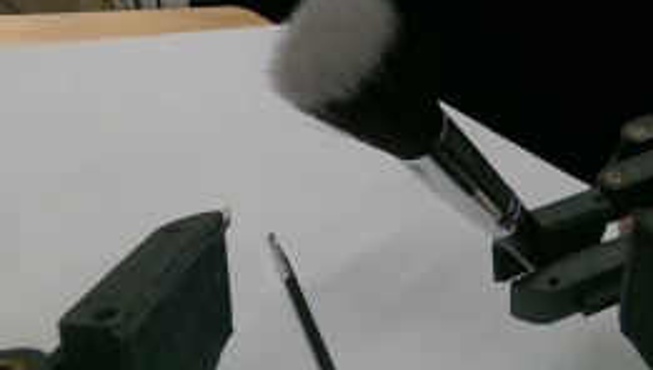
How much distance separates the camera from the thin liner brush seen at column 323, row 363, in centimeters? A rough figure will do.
24 centimeters from the camera.
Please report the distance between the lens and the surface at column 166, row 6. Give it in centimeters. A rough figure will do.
I'd estimate 192 centimeters.
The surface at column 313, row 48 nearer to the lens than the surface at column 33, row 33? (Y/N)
Y
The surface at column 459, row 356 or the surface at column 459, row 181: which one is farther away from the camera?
The surface at column 459, row 356 is the farther one.
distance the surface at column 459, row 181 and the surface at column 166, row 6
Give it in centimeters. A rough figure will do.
Around 198 centimeters.
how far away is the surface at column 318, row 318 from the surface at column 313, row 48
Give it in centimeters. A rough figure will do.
Close to 20 centimeters.
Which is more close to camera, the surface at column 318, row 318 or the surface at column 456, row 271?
Looks like the surface at column 318, row 318.
